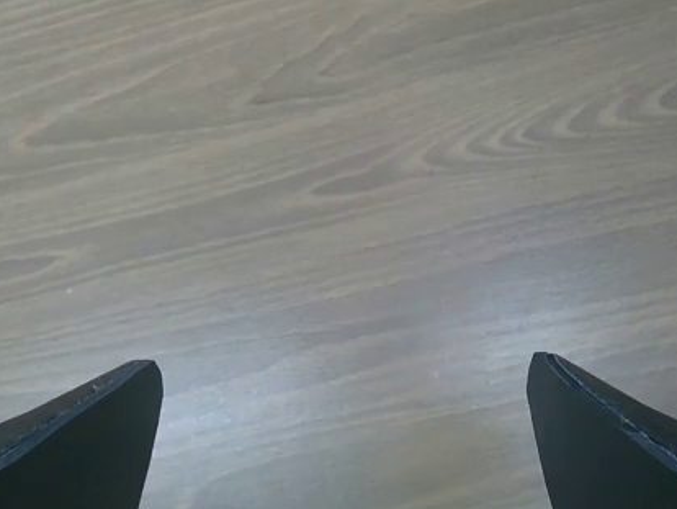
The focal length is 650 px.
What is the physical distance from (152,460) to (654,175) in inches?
11.02

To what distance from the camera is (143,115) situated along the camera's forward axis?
1.191 feet

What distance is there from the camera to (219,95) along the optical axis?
357mm

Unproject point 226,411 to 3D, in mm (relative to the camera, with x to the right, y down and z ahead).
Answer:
(-55, 77, 316)

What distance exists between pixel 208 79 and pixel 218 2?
4.7 cm

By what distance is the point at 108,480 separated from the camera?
119mm

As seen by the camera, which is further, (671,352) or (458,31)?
(458,31)

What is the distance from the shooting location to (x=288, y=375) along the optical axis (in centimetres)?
31.4

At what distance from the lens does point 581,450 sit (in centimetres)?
11.2

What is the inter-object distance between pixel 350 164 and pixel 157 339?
0.13m

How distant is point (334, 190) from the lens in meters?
0.33

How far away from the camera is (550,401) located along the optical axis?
13.2 cm

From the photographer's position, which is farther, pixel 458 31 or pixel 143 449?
pixel 458 31

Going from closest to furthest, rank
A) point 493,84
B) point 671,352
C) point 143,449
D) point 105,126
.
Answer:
point 143,449 → point 671,352 → point 493,84 → point 105,126

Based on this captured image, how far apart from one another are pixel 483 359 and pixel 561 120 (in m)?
0.12

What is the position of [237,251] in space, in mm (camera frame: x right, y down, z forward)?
(-51, -1, 334)

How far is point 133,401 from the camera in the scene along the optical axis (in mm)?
132

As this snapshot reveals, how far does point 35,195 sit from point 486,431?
0.890ft

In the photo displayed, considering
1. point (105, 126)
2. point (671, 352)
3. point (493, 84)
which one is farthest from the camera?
point (105, 126)

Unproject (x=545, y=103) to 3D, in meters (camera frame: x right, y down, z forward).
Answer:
(0.103, -0.075, 0.322)

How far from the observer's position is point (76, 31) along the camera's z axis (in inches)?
15.13

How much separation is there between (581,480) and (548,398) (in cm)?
2.4

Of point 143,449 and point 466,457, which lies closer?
point 143,449
